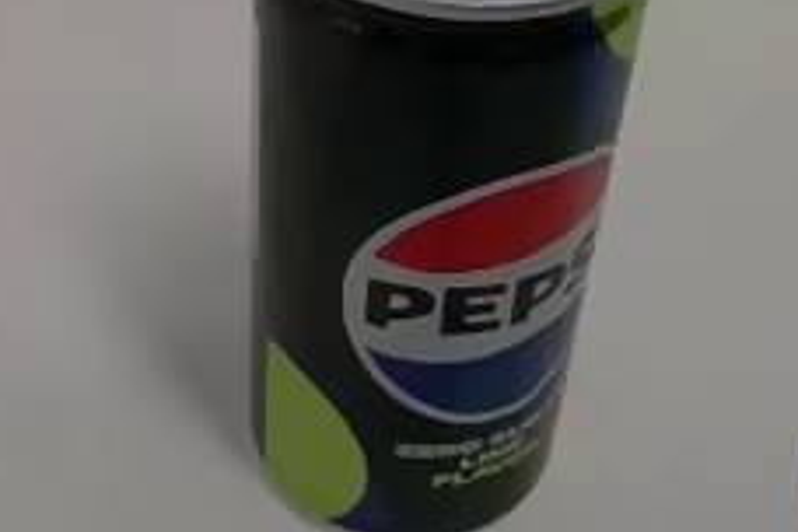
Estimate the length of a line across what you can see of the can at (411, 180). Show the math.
Real size ≈ 4.9 cm
Edges: (253, 180), (607, 180)
Size in the image = 607 - 253 = 354 px
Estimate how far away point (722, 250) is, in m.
0.276
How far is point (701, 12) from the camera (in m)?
0.353
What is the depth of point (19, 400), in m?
0.243
